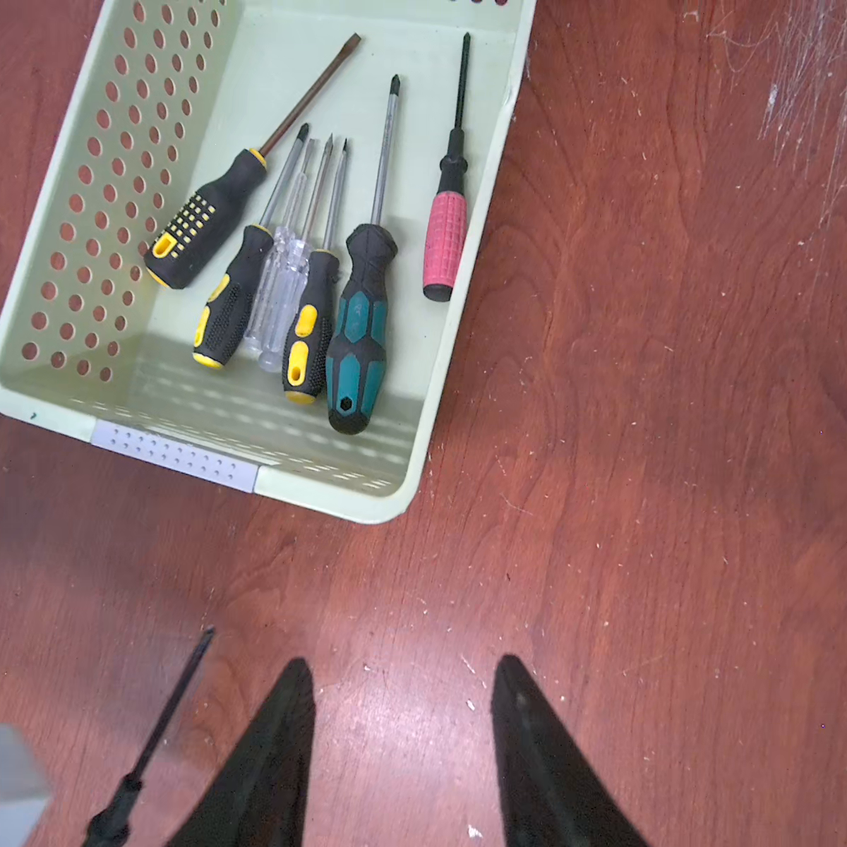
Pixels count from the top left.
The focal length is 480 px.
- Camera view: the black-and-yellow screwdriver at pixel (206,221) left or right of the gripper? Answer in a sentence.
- Aligning the TCP with the black-and-yellow screwdriver at pixel (206,221) requires a shift to the left.
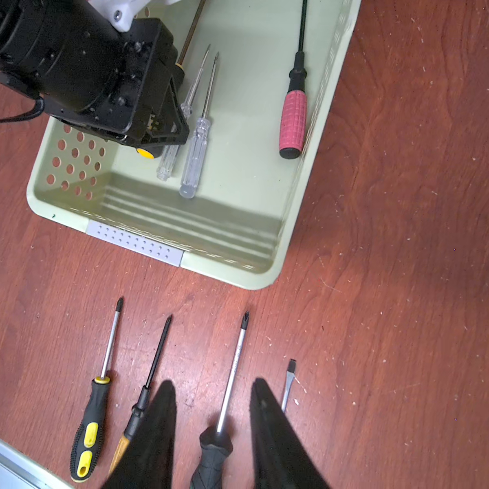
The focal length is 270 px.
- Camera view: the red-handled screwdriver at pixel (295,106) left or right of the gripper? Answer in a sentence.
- Aligning the TCP with the red-handled screwdriver at pixel (295,106) requires a shift to the right.
